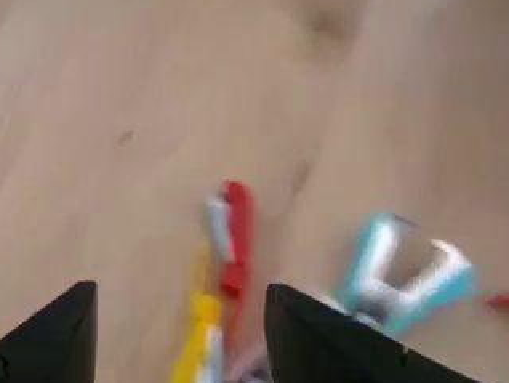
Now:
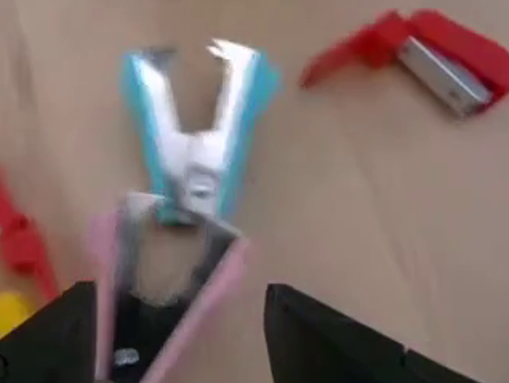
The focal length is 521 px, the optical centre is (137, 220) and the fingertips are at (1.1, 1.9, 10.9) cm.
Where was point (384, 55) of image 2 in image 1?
out of view
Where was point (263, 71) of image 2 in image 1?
[462, 279]
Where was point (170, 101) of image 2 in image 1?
[387, 258]
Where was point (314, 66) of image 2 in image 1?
[505, 299]
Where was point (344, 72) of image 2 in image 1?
out of view
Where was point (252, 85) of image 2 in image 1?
[447, 283]
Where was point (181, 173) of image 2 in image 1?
[361, 305]
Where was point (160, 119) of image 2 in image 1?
[372, 264]
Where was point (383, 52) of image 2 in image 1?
out of view
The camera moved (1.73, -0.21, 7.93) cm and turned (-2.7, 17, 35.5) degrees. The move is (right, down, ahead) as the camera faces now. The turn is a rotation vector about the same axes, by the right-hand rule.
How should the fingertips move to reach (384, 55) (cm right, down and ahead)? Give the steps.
Same point in image 1: out of view, so can't triangulate
Depth by eye: about 17.0 cm
Right of the camera = (x - centre x) * depth / focal length = (384 - 137) * 17.0 / 521 = 8.1 cm
Down from the camera = (y - centre y) * depth / focal length = (55 - 220) * 17.0 / 521 = -5.4 cm
Offset = (right, down, depth) - fingertips = (8.1, -5.4, 17.0) - (1.1, 1.9, 10.9) = (7.0, -7.3, 6.1) cm
Is that point where the fingertips would close? no
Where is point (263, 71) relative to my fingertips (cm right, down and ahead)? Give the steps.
Same point in image 1: (462, 279)
Lens distortion: small
With the camera's turn undone = (462, 279) rotated by (2.7, -17, -35.5) degrees = (256, 117)
Shift in y = 117 - 71 = 46 px
Pixels from centre = 117 - 220 = -103 px
Depth = (focal length * move down - pixels from centre * move ahead) / shift = (521 * (-0.21) - (-103) * 7.93) / 46 = (-109.41 - (-816.79)) / 46 = 707.38 / 46 = 15.4 cm
Right of the camera = (x - centre x) * depth / focal length = (263 - 137) * 15.4 / 521 = 3.7 cm
Down from the camera = (y - centre y) * depth / focal length = (71 - 220) * 15.4 / 521 = -4.4 cm
Offset = (right, down, depth) - fingertips = (3.7, -4.4, 15.4) - (1.1, 1.9, 10.9) = (2.6, -6.3, 4.5) cm
Is that point where the fingertips would close? no
